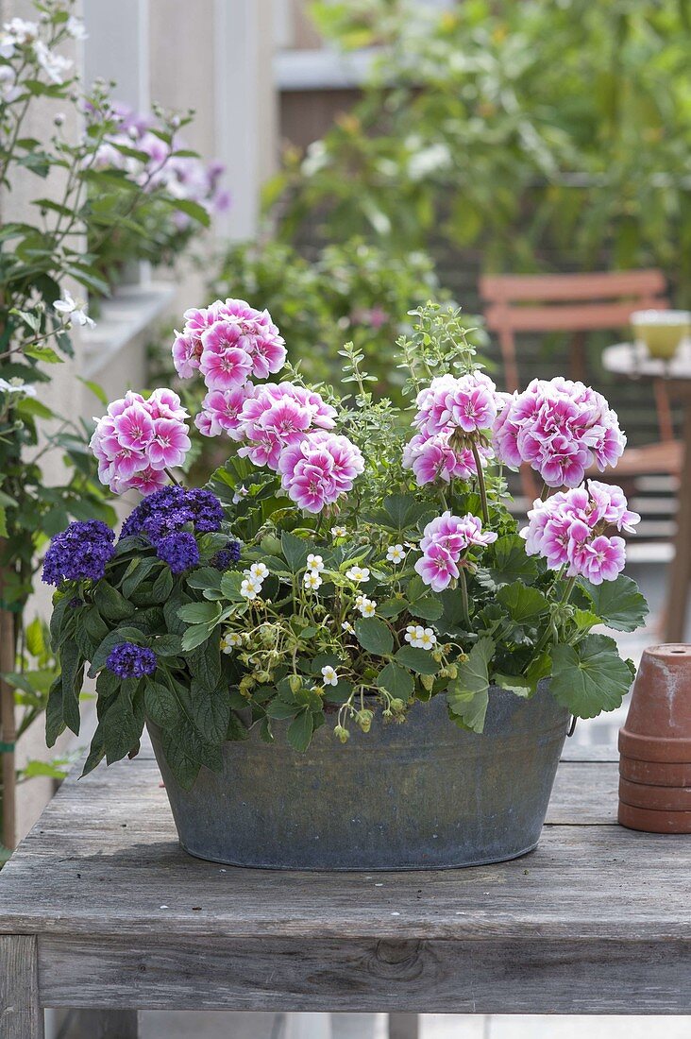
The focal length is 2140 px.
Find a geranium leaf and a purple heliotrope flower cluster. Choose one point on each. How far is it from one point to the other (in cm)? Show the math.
Geranium leaf: pixel (472, 687), depth ≈ 180.6 cm
Purple heliotrope flower cluster: pixel (173, 522), depth ≈ 183.1 cm
Offset in the image plane ≈ 29.0 cm
Depth offset = 183.1 − 180.6 = 2.5 cm
Distance = √(offset in the image plane² + depth offset²) = √(29.0² + 2.5²) = 29.1 cm
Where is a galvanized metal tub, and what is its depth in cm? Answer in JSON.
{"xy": [379, 792], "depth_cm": 184.5}
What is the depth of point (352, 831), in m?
1.849
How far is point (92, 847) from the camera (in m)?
1.893
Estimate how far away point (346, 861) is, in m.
1.854
